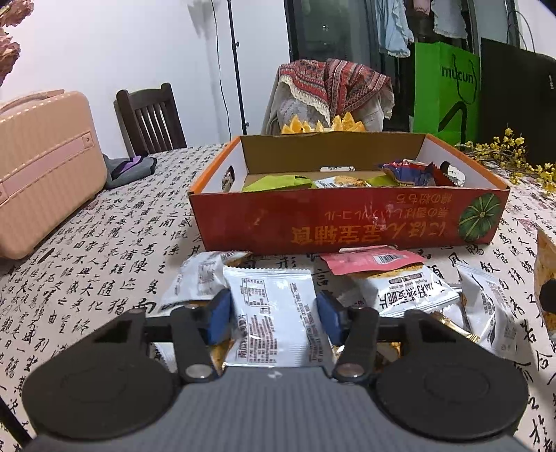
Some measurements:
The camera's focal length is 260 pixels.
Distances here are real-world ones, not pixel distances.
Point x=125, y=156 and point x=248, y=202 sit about 78 centimetres from each other.
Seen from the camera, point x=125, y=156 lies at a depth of 77 centimetres.
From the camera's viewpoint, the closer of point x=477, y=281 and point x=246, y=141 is point x=477, y=281.
